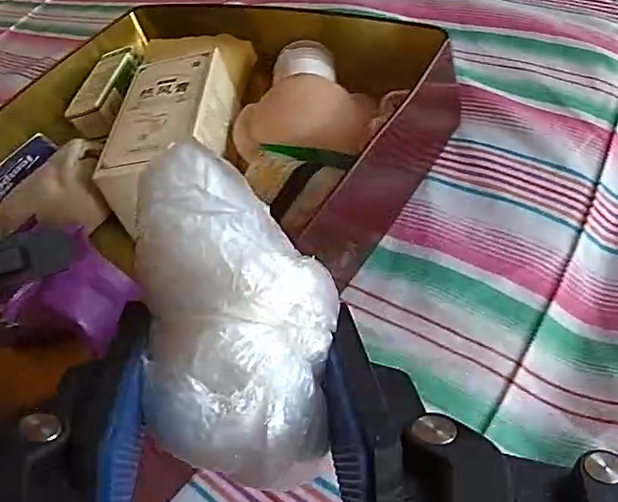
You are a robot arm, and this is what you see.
farther from lens, point 182,476 or the gold tin box at 426,112	The gold tin box at 426,112.
point 201,419 depth beyond point 58,492	2.7 centimetres.
which nearer point 508,146 or point 245,320	Point 245,320.
